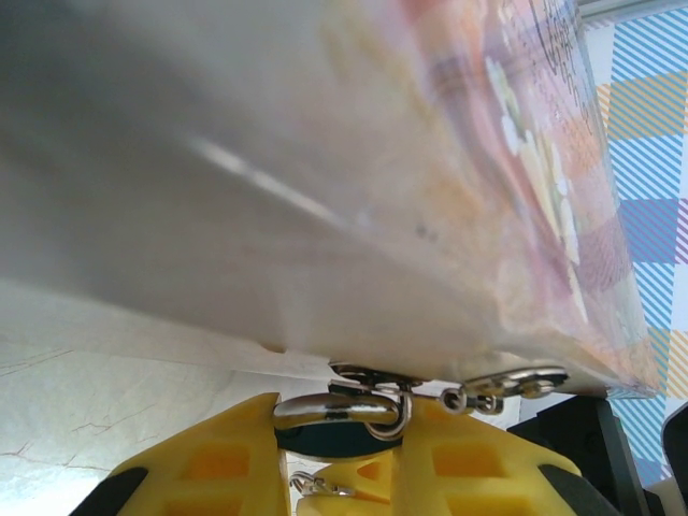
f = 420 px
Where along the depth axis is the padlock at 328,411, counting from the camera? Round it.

about 7 cm

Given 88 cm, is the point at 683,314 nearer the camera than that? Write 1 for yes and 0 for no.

1

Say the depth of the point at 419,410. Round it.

about 8 cm

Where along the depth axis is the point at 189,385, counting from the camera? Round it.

about 16 cm

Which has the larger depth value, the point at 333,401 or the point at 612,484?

the point at 612,484

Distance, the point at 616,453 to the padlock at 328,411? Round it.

about 12 cm

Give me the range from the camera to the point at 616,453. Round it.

about 13 cm

